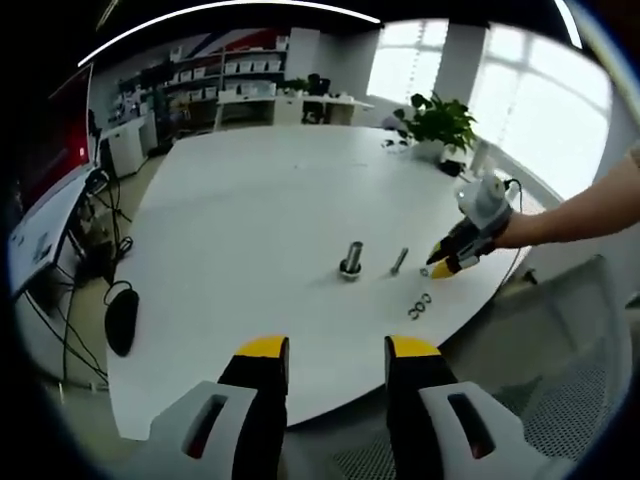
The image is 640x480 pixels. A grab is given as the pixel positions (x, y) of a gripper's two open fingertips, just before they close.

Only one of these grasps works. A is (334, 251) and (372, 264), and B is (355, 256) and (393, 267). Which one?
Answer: A

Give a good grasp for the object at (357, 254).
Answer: [[339, 251], [366, 268]]

